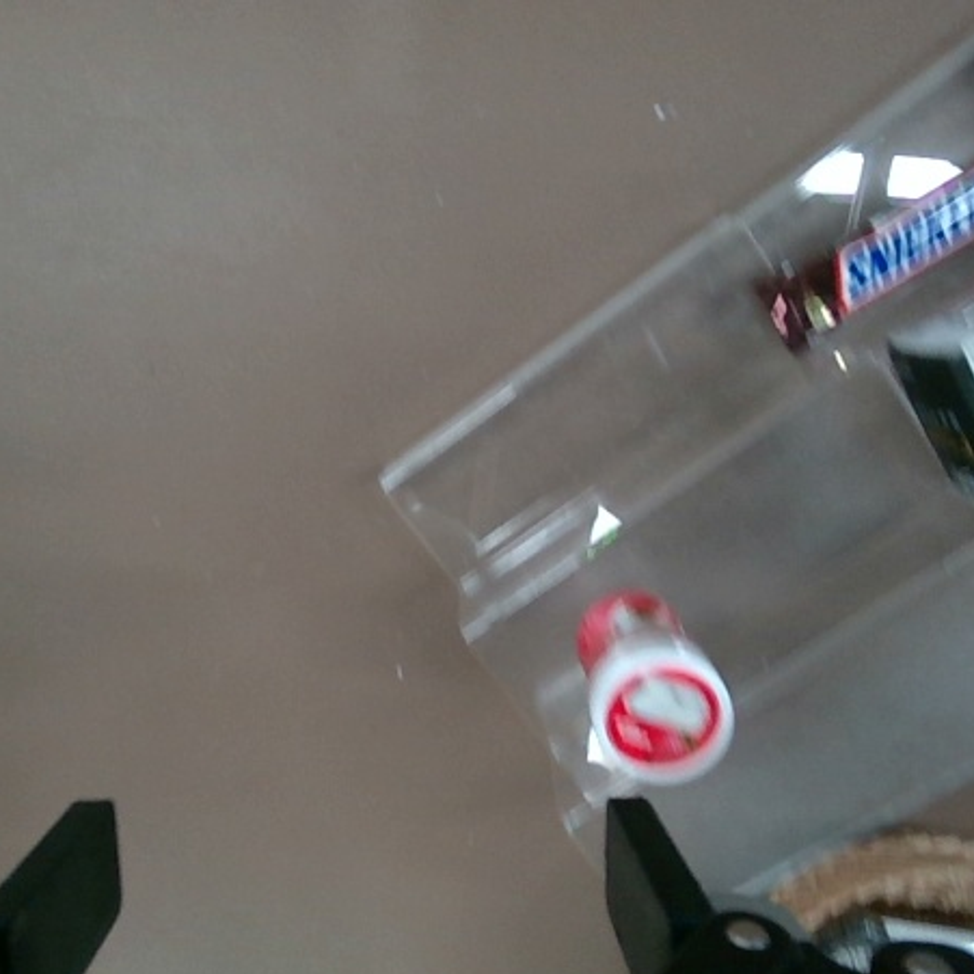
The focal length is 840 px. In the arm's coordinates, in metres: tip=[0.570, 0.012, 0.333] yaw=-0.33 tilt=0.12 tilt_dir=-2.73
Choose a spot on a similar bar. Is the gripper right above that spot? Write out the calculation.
Similar bar: at (908, 240)
Spot straight below the gripper: (456, 488)
Gap right in the image ≈ 0.219 m
Gap up in the image ≈ 0.127 m
Image right, in the arm's axes = (cos(yaw), sin(yaw)) = (cos(-0.33), sin(-0.33)) = (0.946, -0.324)
Image up, in the arm's axes = (-sin(yaw), cos(yaw)) = (0.324, 0.946)
Move = gap right × image right + gap up × image up = 0.219 × (0.946, -0.324) + 0.127 × (0.324, 0.946) = (0.248, 0.049) m
New position = tip + move = (0.570, 0.012) + (0.248, 0.049) = (0.818, 0.061) m
Distance to move = √(0.248² + 0.049²) = 0.253 m
Lined up (within 0.02 m)? 0.253 ≥ 0.02, so no
